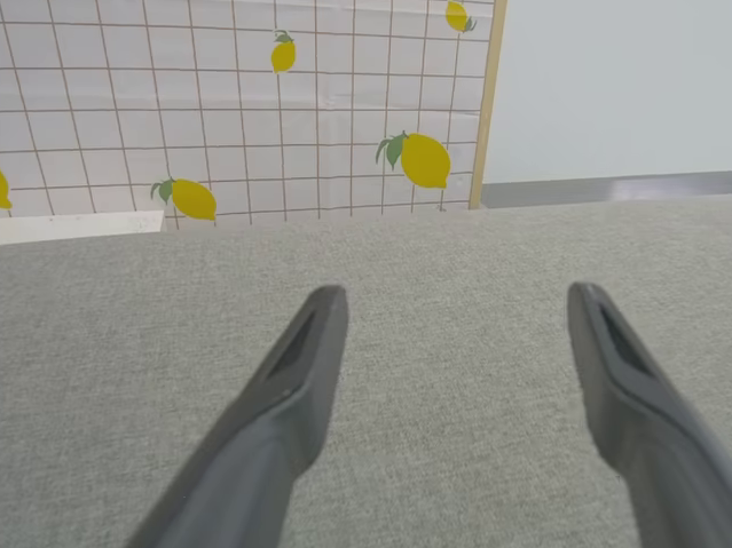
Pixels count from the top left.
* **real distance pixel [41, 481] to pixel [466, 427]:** 12 cm
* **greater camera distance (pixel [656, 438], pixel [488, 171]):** pixel [488, 171]
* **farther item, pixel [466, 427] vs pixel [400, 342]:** pixel [400, 342]
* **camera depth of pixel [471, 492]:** 16 cm
